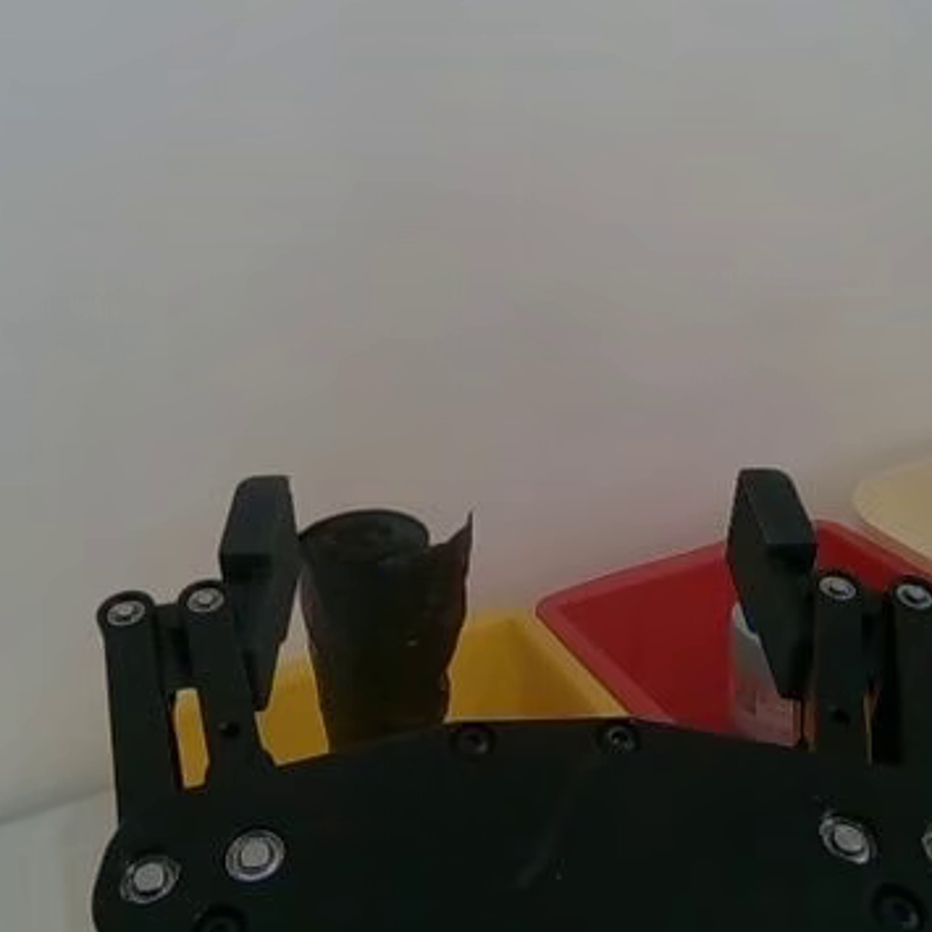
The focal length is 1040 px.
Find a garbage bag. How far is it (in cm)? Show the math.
Pixel: (381, 618)
Opposite edges: (308, 630), (460, 630)
Apparent size = 460 − 308 = 152 px
Real size ≈ 5.2 cm
Distance = focal length × real size ÷ apparent size = 1040 × 5.2 ÷ 152 = 35.6 cm
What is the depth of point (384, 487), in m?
0.519
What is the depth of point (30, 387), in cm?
43.8
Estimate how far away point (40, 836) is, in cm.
46.4
